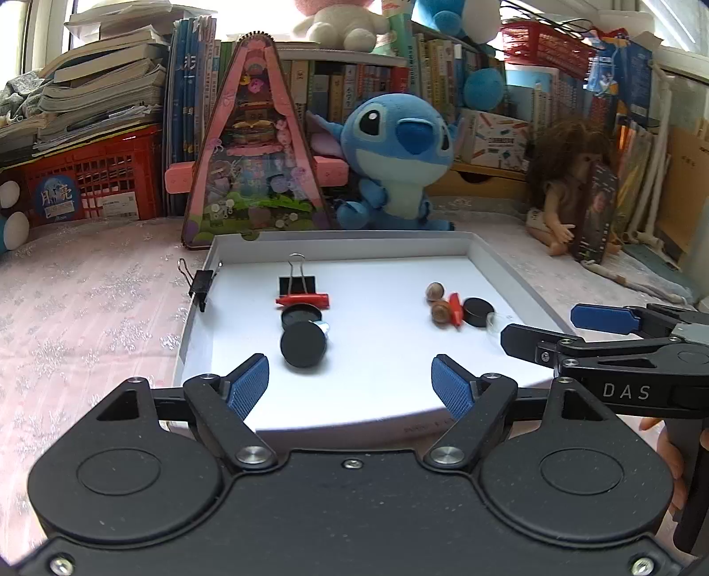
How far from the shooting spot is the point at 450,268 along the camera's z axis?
367mm

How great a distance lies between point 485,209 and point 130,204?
0.556 meters

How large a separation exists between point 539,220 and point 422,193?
9.04 inches

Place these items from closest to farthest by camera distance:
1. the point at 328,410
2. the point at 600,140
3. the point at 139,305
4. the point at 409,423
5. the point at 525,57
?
the point at 409,423, the point at 328,410, the point at 139,305, the point at 600,140, the point at 525,57

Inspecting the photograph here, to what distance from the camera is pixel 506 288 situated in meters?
0.325

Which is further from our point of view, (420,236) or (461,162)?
(461,162)

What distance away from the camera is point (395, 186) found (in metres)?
0.391

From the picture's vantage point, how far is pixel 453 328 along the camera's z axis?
0.918ft

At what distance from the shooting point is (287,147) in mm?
341

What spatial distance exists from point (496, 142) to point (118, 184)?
0.602 m

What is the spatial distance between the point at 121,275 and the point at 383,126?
1.104ft

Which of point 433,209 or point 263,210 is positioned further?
point 433,209

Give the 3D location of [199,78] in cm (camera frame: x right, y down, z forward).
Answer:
(-20.3, -26.7, 34.4)

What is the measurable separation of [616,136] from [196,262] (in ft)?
2.776

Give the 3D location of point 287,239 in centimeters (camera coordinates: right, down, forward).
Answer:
(-6.8, -4.2, 34.0)

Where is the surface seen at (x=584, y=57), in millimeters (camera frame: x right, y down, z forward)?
(499, -479, 457)

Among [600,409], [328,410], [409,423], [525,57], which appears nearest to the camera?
[600,409]

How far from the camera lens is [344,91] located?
0.443 m

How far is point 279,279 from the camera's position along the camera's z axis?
29.0 cm

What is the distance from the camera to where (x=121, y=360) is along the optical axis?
0.203 m

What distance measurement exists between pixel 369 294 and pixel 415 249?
99mm

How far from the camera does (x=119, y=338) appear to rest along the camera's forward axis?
220mm

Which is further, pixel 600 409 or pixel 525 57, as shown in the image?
pixel 525 57
